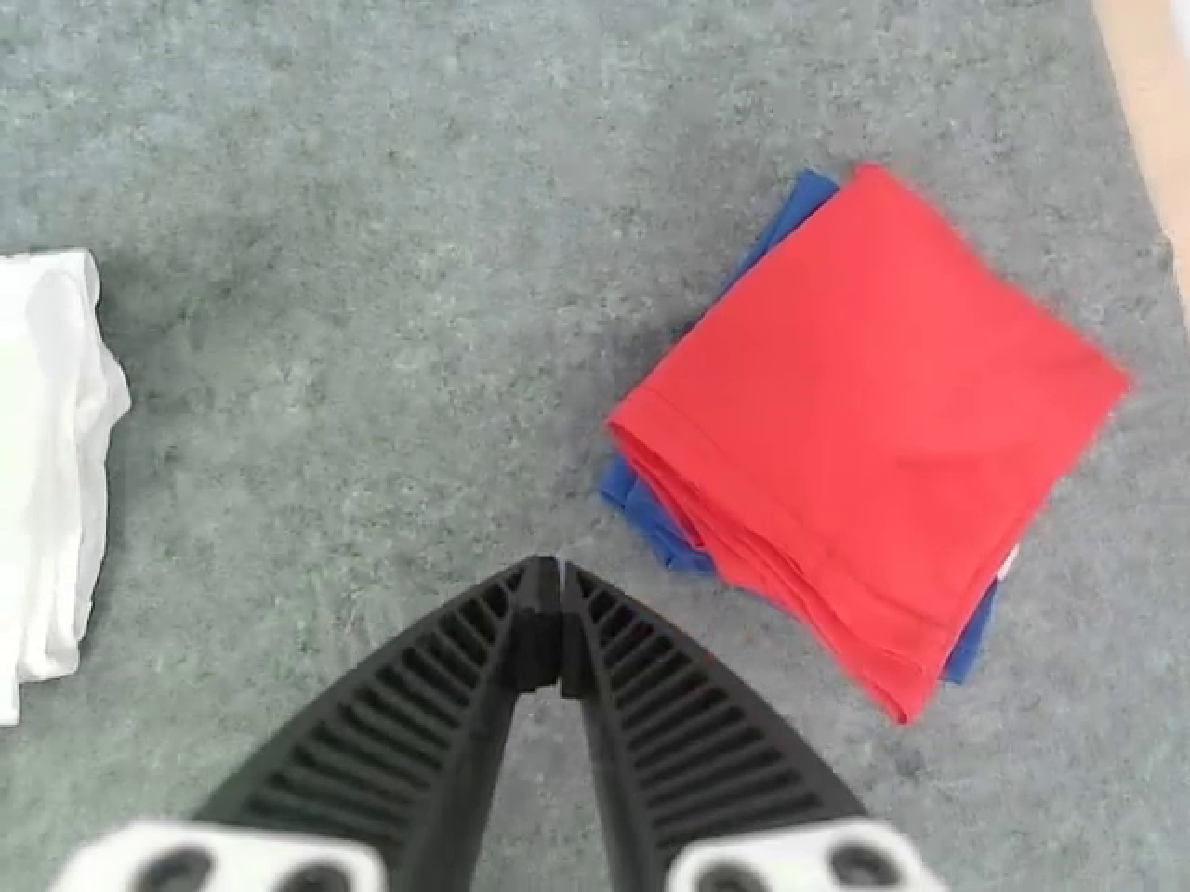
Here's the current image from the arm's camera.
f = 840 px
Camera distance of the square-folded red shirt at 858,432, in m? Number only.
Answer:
0.309
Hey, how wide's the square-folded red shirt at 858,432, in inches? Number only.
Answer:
5.6
